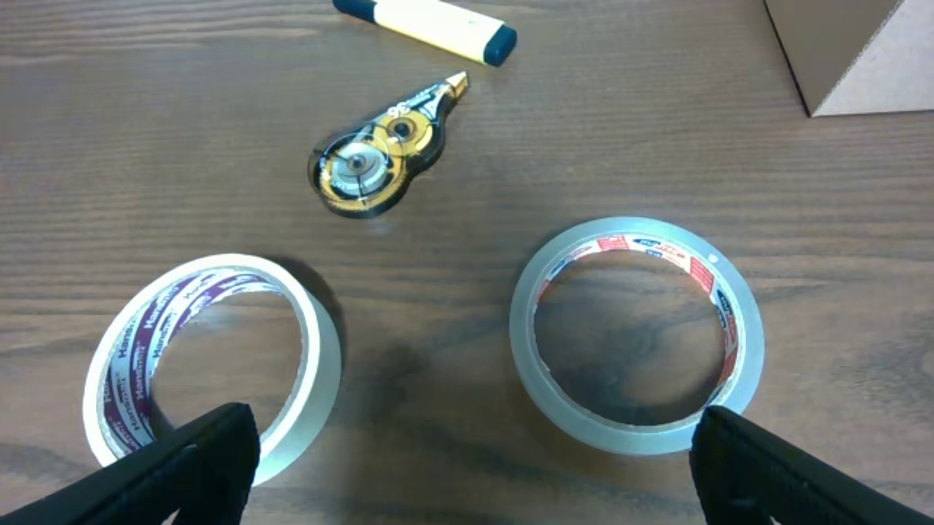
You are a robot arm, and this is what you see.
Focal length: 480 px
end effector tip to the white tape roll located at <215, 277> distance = 15.1 centimetres.
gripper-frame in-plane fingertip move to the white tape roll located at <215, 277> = 10.7 centimetres to the left, 2.1 centimetres down.
